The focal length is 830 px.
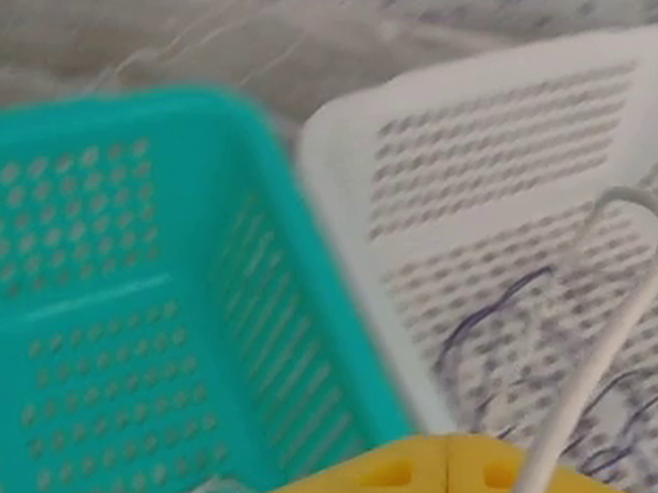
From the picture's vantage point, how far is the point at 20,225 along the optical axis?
1.236 feet

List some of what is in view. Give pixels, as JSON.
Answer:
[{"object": "white cable", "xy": [599, 362]}]

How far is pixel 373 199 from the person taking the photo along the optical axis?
422mm

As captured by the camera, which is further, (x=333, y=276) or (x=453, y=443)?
(x=333, y=276)

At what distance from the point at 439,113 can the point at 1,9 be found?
29.1 cm

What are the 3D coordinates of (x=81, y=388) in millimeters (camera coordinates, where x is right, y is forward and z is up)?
(-110, 398, -63)

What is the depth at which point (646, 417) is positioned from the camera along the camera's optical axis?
42.7 cm

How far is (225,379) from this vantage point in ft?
1.34

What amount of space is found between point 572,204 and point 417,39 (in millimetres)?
161

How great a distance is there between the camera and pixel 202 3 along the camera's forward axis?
0.55 metres

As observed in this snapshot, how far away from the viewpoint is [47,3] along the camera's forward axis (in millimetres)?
529

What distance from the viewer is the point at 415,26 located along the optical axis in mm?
566

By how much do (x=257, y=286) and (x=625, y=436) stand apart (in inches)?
8.06

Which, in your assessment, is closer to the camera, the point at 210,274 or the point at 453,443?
the point at 453,443

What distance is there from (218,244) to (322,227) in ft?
0.24

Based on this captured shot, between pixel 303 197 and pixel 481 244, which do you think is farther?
pixel 481 244

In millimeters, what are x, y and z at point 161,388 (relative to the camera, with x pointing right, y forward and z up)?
(-76, 404, -65)

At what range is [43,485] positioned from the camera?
0.38 metres
